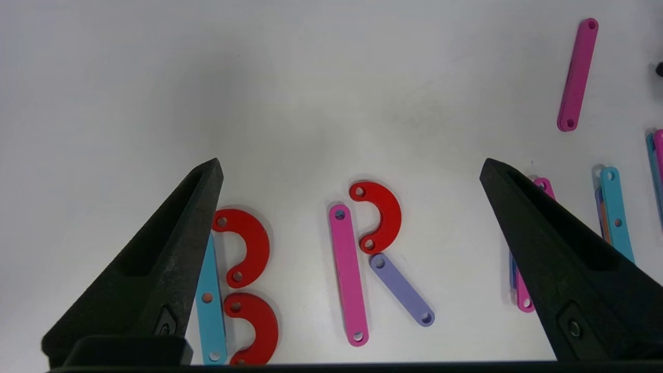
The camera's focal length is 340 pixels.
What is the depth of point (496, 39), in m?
0.350
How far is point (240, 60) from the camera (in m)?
0.313
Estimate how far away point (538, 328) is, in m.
0.341
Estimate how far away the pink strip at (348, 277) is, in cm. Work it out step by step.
Actual span ≈ 13.3 cm
Edge pixels: (339, 204), (358, 346)
Span in the image = √((358 − 339)² + (346 − 204)²) = 143 px
Distance = focal length × actual span / span in the image = 340 × 13.3 / 143 = 31.6 cm
